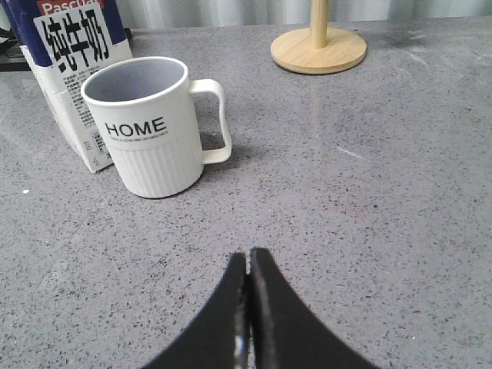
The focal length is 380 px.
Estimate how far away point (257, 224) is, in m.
0.297
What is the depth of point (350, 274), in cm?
25.5
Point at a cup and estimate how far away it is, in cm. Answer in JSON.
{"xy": [139, 100], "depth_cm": 26.9}
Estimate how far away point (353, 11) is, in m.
0.645
